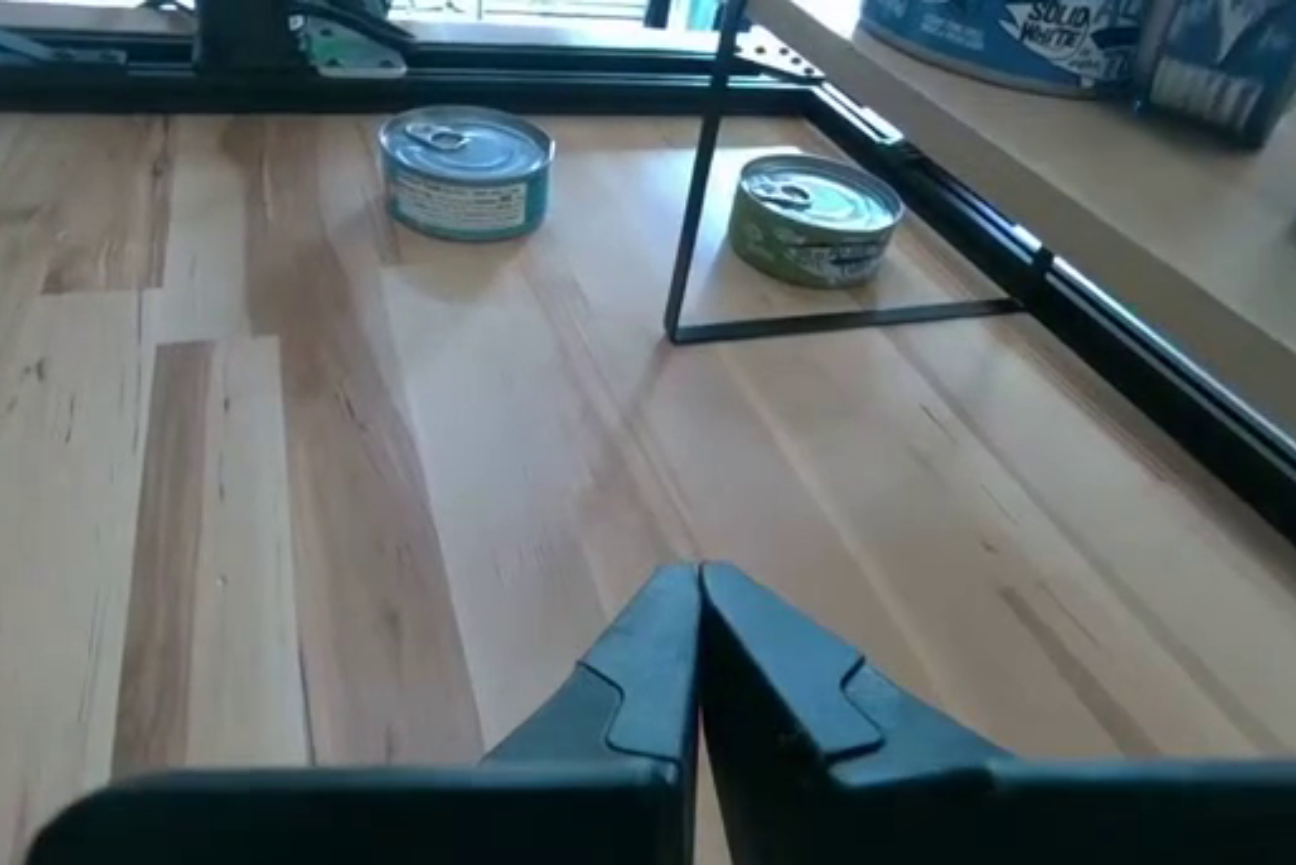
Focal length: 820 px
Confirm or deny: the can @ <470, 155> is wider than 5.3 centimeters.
yes
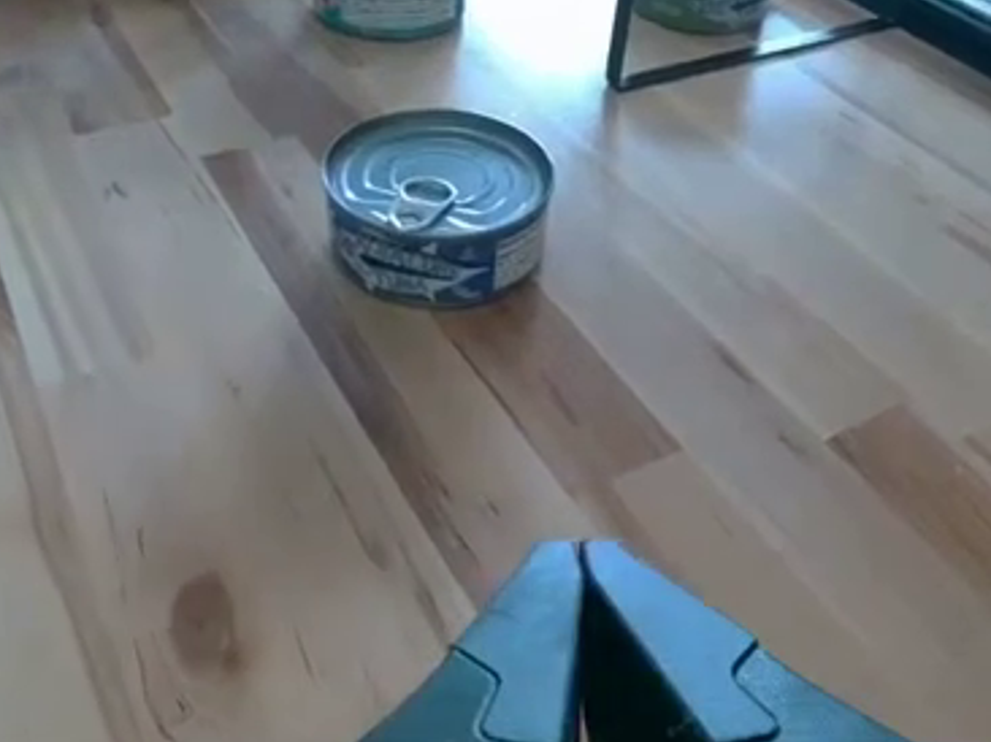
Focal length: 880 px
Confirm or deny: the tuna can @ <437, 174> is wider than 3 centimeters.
yes
